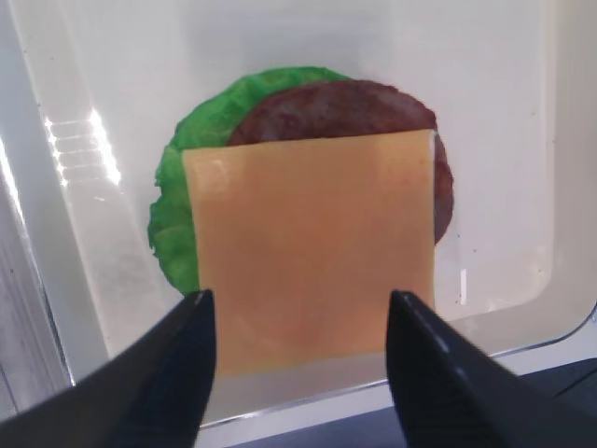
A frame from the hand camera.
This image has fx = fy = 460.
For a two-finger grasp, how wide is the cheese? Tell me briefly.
The estimated width of the cheese is 3.3 inches.
